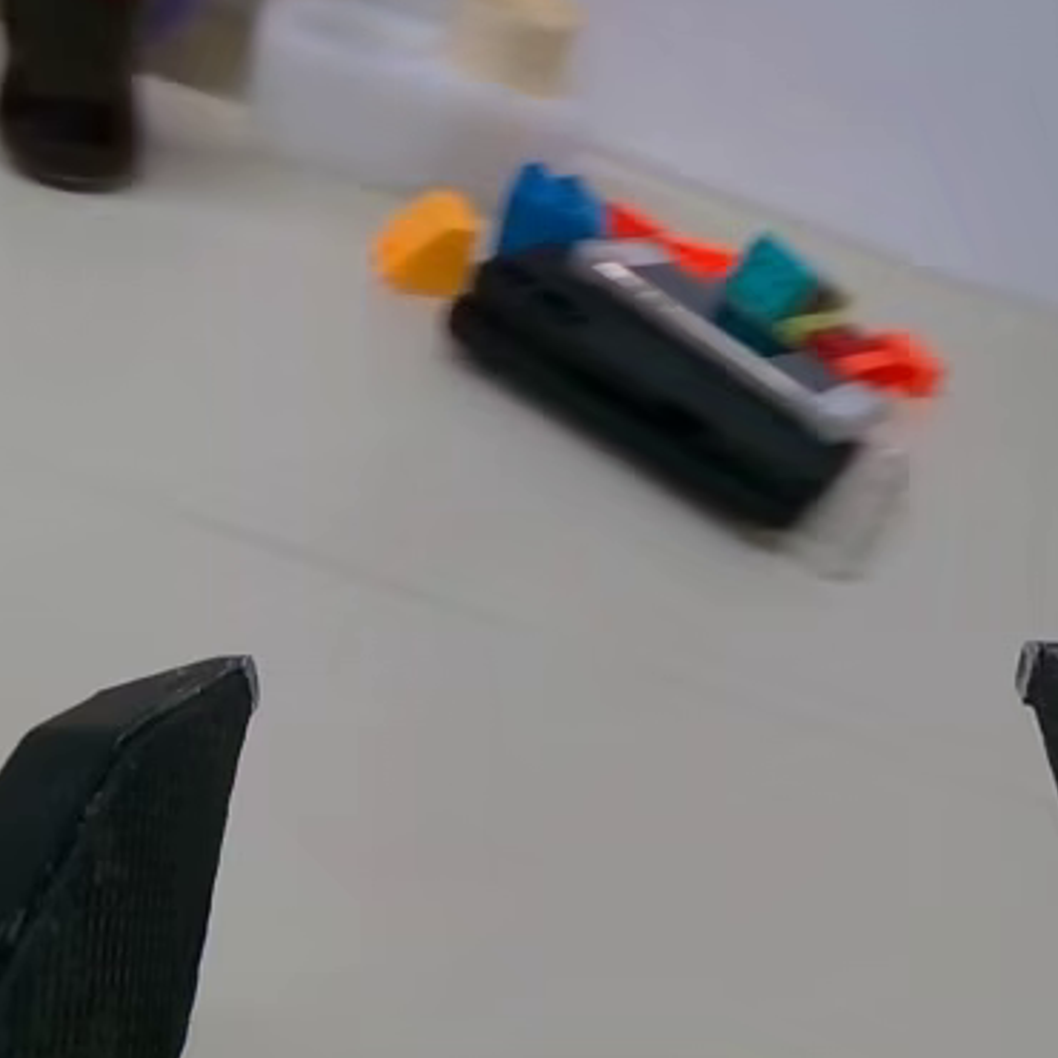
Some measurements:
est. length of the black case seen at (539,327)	14.8 cm
